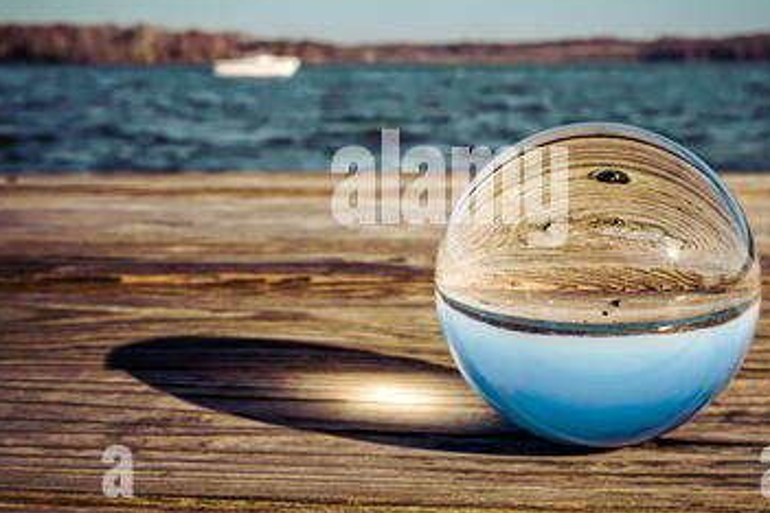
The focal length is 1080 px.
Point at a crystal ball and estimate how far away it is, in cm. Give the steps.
Position in the image: (597, 283)
Opposite edges: (477, 176), (720, 391)
Size in the image = √((720 − 477)² + (391 − 176)²) = 324 px
Actual size ≈ 8.0 cm
Distance from the camera = focal length × actual size ÷ size in the image = 1080 × 8.0 ÷ 324 = 26.7 cm
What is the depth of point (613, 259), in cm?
26.4
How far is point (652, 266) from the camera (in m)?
0.264
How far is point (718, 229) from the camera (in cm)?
26.8
